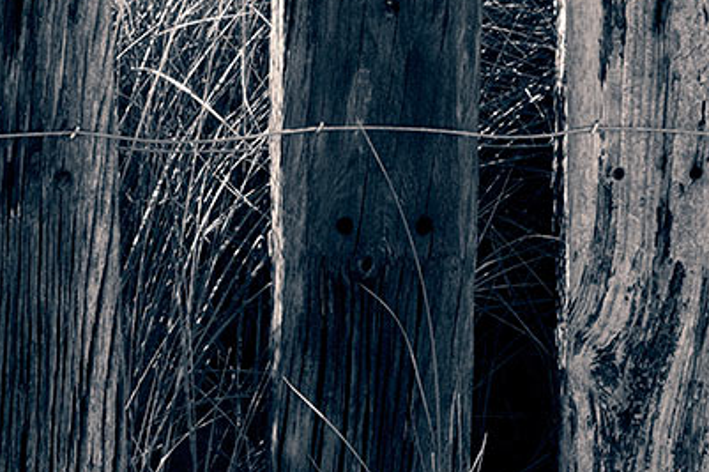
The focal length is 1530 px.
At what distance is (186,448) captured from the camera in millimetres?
2711

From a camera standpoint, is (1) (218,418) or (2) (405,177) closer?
(2) (405,177)

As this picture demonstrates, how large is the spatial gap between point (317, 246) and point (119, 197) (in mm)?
326

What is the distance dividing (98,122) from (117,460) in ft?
1.61

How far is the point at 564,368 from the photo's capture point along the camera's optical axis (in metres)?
2.23

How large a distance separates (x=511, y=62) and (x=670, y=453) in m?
0.82

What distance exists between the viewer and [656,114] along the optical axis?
7.18 feet

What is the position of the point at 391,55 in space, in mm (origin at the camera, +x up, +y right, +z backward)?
(252, 52, -2128)

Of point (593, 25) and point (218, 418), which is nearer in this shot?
point (593, 25)

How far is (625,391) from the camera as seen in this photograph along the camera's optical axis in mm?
2251

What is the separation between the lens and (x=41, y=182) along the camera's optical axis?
2.11 meters

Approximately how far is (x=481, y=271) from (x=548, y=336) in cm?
22

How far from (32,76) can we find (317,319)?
0.52 metres

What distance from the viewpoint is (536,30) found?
278 cm

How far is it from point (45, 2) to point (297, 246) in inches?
19.0

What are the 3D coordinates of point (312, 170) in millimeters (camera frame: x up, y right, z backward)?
(92, -59, -2138)

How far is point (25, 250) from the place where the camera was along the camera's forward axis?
2133 mm

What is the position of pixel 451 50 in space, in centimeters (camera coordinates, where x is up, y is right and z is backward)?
(26, 14, -214)

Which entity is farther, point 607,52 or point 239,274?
point 239,274

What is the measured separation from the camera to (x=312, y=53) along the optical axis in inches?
83.2

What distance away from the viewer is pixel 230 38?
2.65 metres
